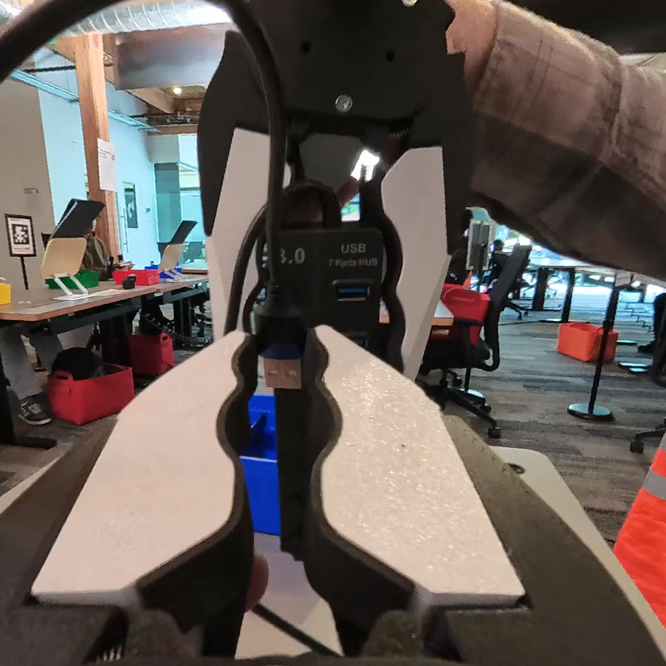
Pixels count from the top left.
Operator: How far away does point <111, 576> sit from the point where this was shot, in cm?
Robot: 6 cm
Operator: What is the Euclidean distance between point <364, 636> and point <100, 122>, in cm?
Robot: 495 cm
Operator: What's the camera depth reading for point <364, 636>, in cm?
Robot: 37 cm
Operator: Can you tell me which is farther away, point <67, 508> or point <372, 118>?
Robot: Point <372, 118>
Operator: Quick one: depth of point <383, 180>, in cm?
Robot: 19 cm
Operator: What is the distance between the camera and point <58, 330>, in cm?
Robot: 223 cm
